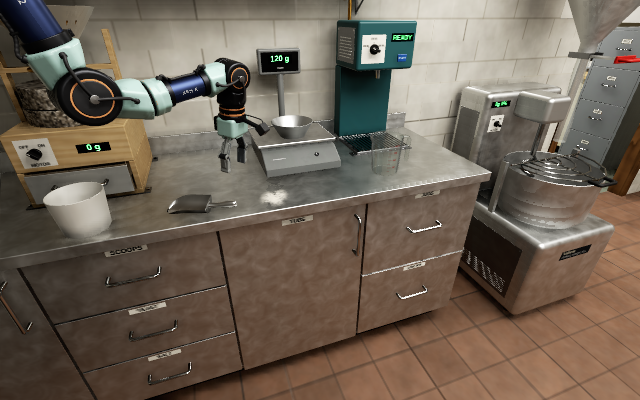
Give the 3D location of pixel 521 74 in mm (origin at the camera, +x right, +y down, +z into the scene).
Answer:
(1191, -742, 1929)

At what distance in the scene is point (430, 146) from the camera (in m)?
1.533

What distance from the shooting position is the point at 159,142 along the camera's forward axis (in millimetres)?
1421

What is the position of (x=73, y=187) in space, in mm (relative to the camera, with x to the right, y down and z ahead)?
(-717, -36, 949)

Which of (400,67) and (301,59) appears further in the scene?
(301,59)

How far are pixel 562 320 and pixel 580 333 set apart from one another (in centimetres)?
9.1

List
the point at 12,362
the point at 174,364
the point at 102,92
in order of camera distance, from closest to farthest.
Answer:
1. the point at 102,92
2. the point at 12,362
3. the point at 174,364

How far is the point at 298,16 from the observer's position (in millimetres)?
1388

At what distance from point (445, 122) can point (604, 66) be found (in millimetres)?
2534

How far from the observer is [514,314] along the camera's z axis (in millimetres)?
1717

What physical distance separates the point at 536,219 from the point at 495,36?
3.256 ft

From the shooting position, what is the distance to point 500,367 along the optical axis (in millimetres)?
1506

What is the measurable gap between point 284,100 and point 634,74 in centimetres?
340.7

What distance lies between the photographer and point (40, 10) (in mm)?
493

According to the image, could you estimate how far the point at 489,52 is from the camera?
5.858ft

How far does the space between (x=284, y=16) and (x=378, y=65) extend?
0.450 m

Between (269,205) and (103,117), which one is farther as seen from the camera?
(269,205)

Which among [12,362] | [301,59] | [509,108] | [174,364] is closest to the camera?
[12,362]

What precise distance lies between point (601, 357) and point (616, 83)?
111.56 inches

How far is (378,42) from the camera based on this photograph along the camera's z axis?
1277mm

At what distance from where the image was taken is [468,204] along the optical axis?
1363mm

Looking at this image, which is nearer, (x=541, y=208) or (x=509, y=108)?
(x=541, y=208)

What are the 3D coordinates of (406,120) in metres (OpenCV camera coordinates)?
(0.480, -0.441, 1.811)
